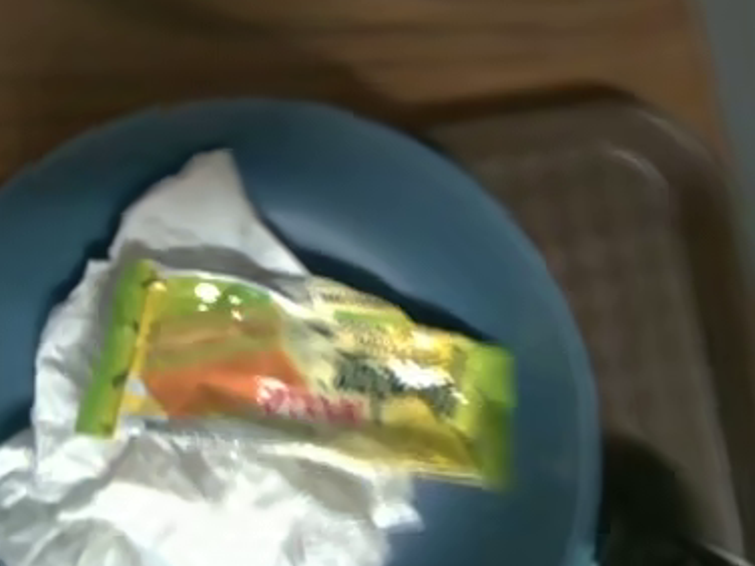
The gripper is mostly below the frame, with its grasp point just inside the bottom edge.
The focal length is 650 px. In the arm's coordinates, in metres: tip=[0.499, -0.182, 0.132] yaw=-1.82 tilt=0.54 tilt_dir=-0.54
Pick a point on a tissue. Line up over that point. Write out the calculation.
Tissue: pixel (189, 540)
Spot straight below the gripper: (231, 451)
Offset right in the image ≈ -0.012 m
Offset up in the image ≈ -0.029 m
Image right, in the arm's axes = (cos(yaw), sin(yaw)) = (cos(-1.82), sin(-1.82)) = (-0.247, -0.969)
Image up, in the arm's axes = (-sin(yaw), cos(yaw)) = (0.969, -0.247)
Move = offset right × image right + offset up × image up = -0.012 × (-0.247, -0.969) + (-0.029) × (0.969, -0.247) = (-0.025, 0.019) m
New position = tip + move = (0.499, -0.182) + (-0.025, 0.019) = (0.474, -0.163) m
Length of the move = √((-0.025)² + 0.019²) = 0.031 m
Lined up already (within 0.02 m)? 0.031 ≥ 0.02, so no
